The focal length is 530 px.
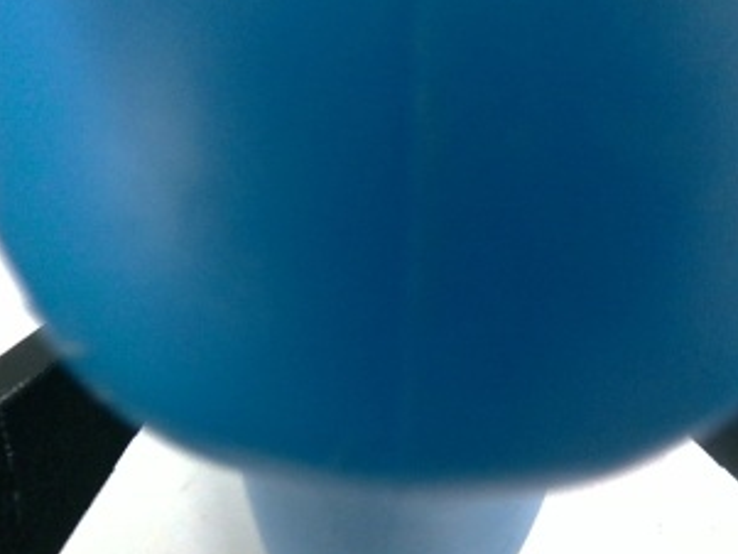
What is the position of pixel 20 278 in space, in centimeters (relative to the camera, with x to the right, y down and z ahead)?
(-13.7, 0.0, 20.6)

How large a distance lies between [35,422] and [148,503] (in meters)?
0.104

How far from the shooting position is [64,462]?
6.9cm

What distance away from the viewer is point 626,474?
0.158m

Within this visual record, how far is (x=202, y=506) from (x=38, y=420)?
3.97 inches

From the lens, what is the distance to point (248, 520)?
5.89 inches

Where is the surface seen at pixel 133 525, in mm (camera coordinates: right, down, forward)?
(-67, 71, 149)

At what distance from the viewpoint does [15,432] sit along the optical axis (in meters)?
0.061

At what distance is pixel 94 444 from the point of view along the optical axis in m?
0.075

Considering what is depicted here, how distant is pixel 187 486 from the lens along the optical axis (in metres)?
0.156

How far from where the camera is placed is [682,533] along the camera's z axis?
147 mm

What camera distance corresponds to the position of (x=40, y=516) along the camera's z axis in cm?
6.5

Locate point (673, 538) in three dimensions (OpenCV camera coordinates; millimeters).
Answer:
(83, 72, 147)

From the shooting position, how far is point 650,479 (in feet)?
0.514
